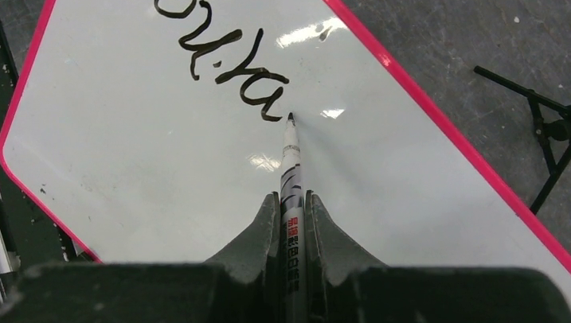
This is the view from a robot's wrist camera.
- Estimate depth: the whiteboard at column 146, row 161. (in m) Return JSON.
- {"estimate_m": 0.244}
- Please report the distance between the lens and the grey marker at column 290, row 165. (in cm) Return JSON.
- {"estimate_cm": 15.3}
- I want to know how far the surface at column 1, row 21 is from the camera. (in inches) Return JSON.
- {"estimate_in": 13.8}
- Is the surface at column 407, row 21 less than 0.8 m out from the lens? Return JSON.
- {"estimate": true}
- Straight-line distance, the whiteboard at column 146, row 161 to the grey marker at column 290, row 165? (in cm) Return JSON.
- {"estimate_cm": 13.4}
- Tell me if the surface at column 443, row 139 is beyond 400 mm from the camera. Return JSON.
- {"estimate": false}
